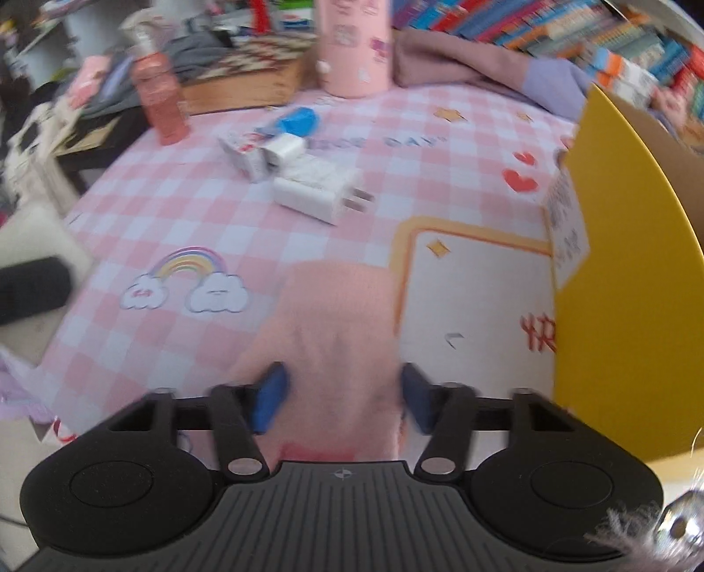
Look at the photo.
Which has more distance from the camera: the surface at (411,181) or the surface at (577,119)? From the camera's viewpoint, the farther of the surface at (577,119) and the surface at (411,181) is the surface at (577,119).
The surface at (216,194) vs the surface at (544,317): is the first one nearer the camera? no
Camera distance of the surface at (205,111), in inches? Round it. Along the camera's viewing axis, the surface at (205,111) is 14 inches out.
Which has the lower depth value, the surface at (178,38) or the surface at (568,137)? Comparing the surface at (178,38) with the surface at (568,137), the nearer to the camera is the surface at (568,137).
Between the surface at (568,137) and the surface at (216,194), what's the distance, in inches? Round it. The surface at (216,194) lies at a distance from the surface at (568,137) of about 16 inches.
